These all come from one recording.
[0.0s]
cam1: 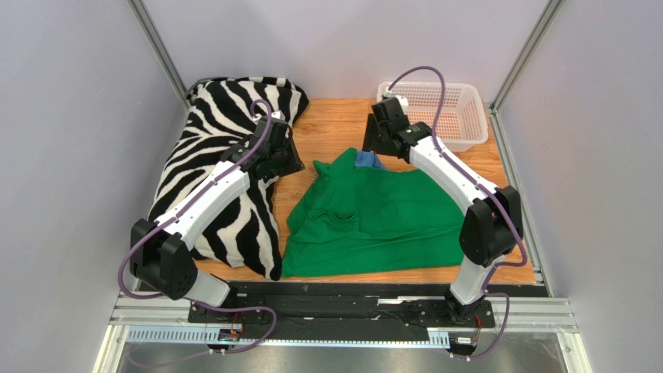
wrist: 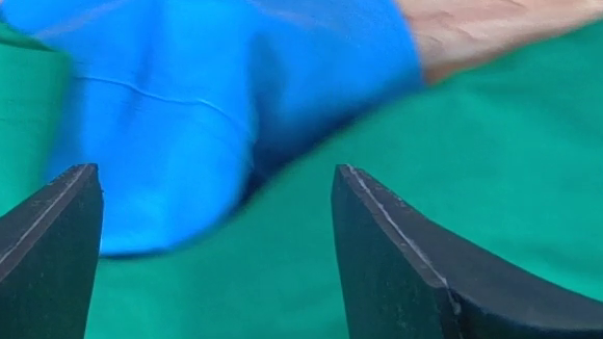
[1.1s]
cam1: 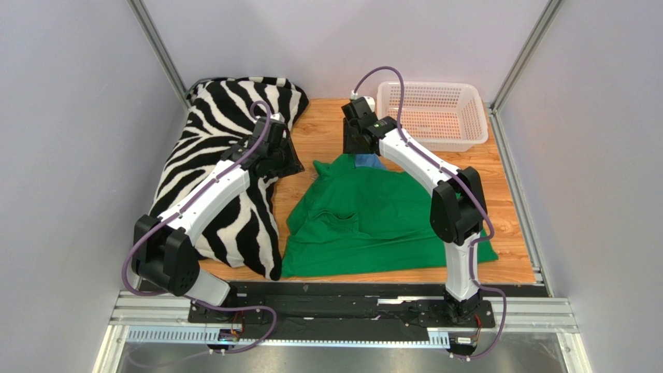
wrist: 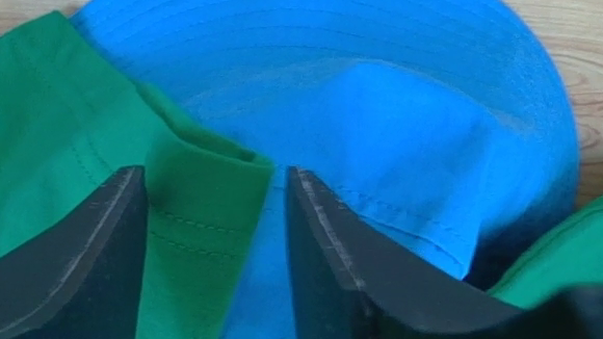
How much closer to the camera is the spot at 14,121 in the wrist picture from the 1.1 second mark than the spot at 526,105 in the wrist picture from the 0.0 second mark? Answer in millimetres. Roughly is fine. 89 mm
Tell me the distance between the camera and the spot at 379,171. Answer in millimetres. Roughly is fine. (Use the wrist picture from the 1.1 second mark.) Roughly 179 mm
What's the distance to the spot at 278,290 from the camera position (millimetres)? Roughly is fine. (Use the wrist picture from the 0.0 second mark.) Roughly 324 mm
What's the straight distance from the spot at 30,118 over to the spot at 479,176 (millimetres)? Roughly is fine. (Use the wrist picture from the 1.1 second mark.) Roughly 139 mm
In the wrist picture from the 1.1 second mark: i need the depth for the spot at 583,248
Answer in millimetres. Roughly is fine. Roughly 258 mm
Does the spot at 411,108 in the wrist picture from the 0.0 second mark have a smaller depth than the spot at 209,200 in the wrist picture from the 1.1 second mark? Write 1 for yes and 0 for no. 0
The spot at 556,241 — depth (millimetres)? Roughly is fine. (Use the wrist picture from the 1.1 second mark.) Roughly 253 mm
